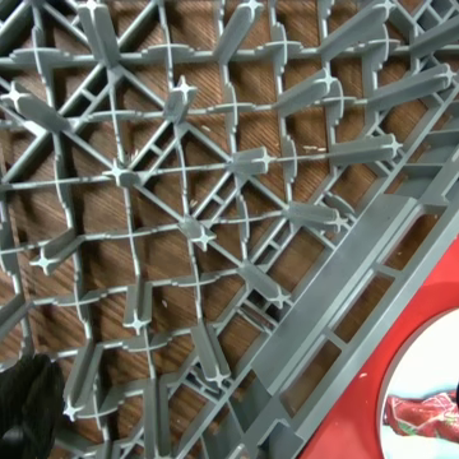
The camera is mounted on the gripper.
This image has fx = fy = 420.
### Gripper needs to go left or right to reach the unloaded grey lattice rack at (172, 191)? Tell me briefly.
Left for the unloaded grey lattice rack at (172, 191).

### What forward advance puts the fingertips level with the unloaded grey lattice rack at (172, 191)? Tell me briefly.
7.6 inches along the approach axis.

